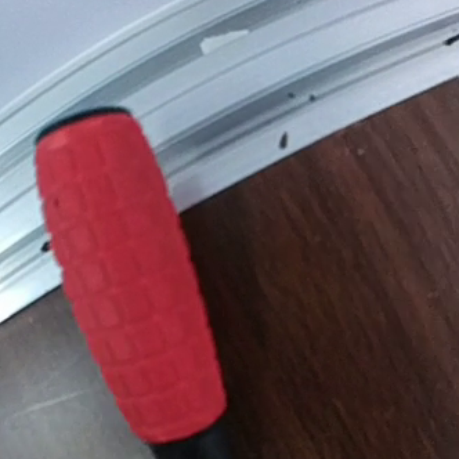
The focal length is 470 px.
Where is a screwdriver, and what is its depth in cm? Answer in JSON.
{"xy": [119, 248], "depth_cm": 7.0}
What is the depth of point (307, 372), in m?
0.09
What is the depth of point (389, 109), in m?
0.09
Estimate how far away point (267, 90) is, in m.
0.09
